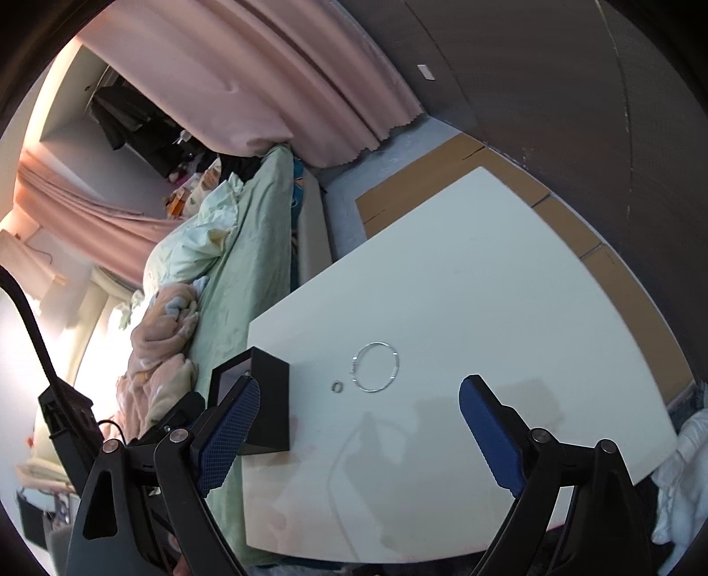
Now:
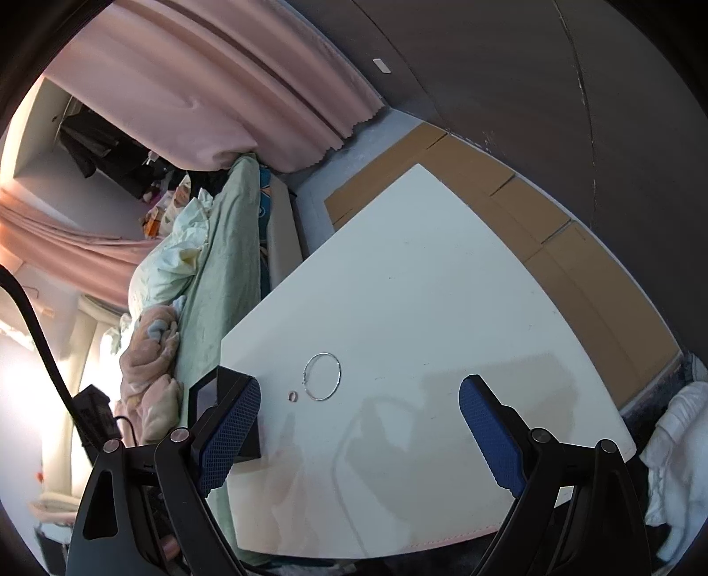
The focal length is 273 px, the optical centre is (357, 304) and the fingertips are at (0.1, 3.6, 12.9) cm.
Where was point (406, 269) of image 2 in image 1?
[472, 266]
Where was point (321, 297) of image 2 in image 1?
[375, 286]
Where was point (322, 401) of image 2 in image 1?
[373, 393]
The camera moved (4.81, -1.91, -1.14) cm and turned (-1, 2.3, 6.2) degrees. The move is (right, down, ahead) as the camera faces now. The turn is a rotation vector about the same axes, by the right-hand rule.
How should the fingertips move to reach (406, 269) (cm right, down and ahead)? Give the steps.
Same point in image 1: (472, 266)
Lens distortion: too large to triangulate
Estimated depth ≈ 25.3 cm
Right of the camera = (x − centre x) × depth / focal length = (406 − 357) × 25.3 / 273 = 4.5 cm
Down from the camera = (y − centre y) × depth / focal length = (269 − 304) × 25.3 / 273 = -3.2 cm
From the fingertips = (right, down, depth) − fingertips = (4.5, -3.2, 25.3) − (0.1, 3.6, 12.9) = (4.4, -6.8, 12.4) cm
If I closed now, would that point be between the fingertips? no
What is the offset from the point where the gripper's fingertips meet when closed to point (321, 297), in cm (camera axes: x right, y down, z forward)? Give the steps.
Same point in image 1: (375, 286)
Lens distortion: small
Corrected for the turn = (375, 286) rotated by (1, -2.3, -6.2) degrees = (362, 280)
Shift in x = 362 − 321 = 41 px
Pixels from centre = 362 − 357 = 5 px
Depth = (focal length × move right − pixels from centre × move ahead) / shift = (273 × 4.81 − 5 × (-1.14)) / 41 = (1313.13 − (-5.7)) / 41 = 1318.83 / 41 = 32.2 cm
Right of the camera = (x − centre x) × depth / focal length = (321 − 357) × 32.2 / 273 = -4.2 cm
Down from the camera = (y − centre y) × depth / focal length = (297 − 304) × 32.2 / 273 = -0.8 cm
From the fingertips = (right, down, depth) − fingertips = (-4.2, -0.8, 32.2) − (0.1, 3.6, 12.9) = (-4.3, -4.4, 19.3) cm
If I closed now, would that point be between the fingertips? no
